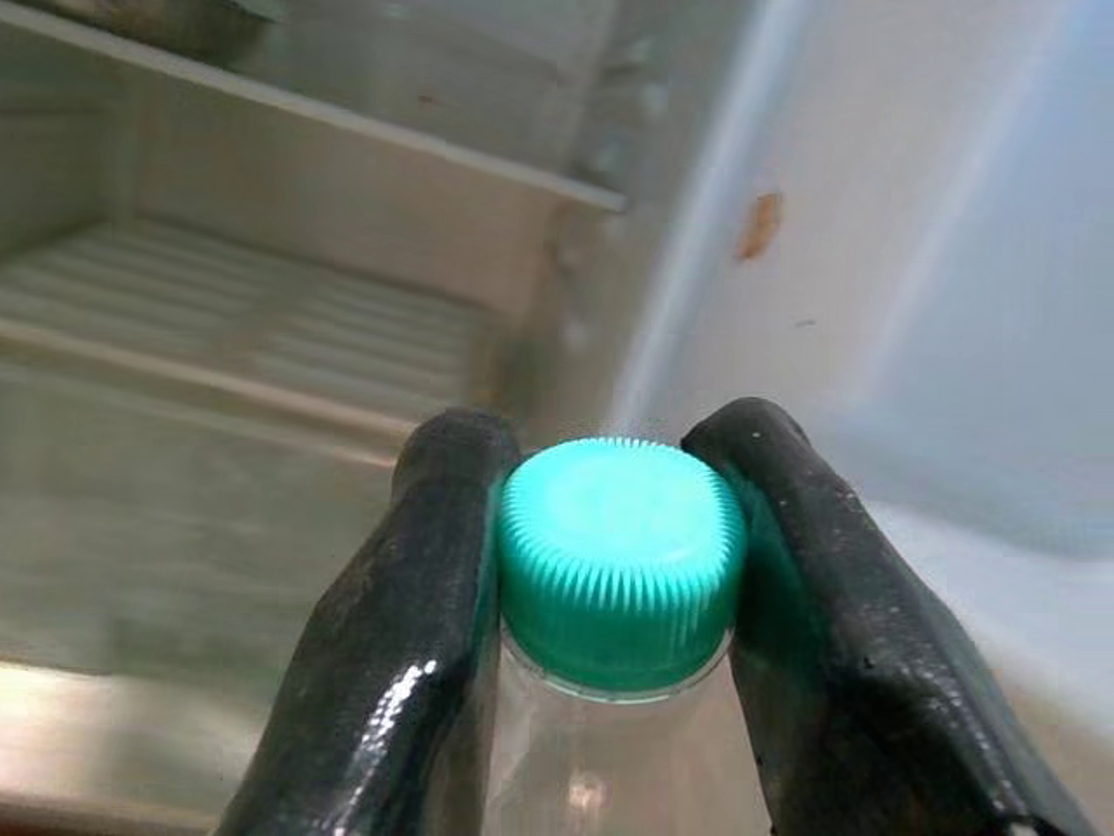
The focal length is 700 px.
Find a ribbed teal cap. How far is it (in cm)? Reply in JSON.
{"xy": [620, 530], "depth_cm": 7.6}
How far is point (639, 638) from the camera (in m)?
0.072
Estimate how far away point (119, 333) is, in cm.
36.8
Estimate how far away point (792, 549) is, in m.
0.067
